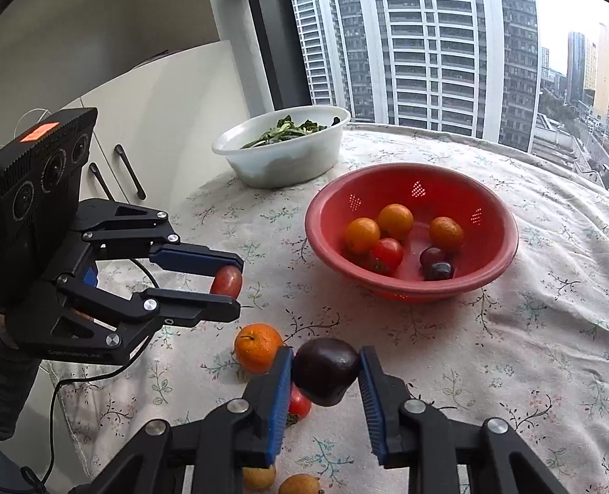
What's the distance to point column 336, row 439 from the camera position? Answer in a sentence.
Relative to the camera, point column 336, row 439 sits at a depth of 6.2 inches.

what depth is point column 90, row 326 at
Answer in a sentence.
The camera sees point column 90, row 326 at a depth of 4.2 inches.

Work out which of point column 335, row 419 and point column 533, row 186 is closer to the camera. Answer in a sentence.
Weighing point column 335, row 419 against point column 533, row 186 for camera distance, the nearer is point column 335, row 419.

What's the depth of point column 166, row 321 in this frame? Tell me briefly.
The depth of point column 166, row 321 is 5.3 inches.

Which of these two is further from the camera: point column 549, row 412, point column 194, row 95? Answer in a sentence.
Between point column 549, row 412 and point column 194, row 95, the object deeper in the scene is point column 194, row 95.

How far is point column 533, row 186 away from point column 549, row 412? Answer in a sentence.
From point column 533, row 186 to point column 549, row 412 it is 14.8 inches.

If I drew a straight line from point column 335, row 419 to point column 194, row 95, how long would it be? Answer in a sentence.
Point column 335, row 419 and point column 194, row 95 are 26.3 inches apart.

